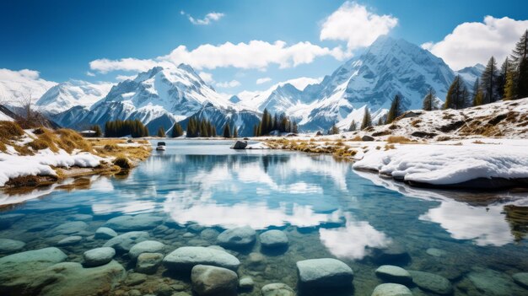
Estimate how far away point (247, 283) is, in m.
4.668
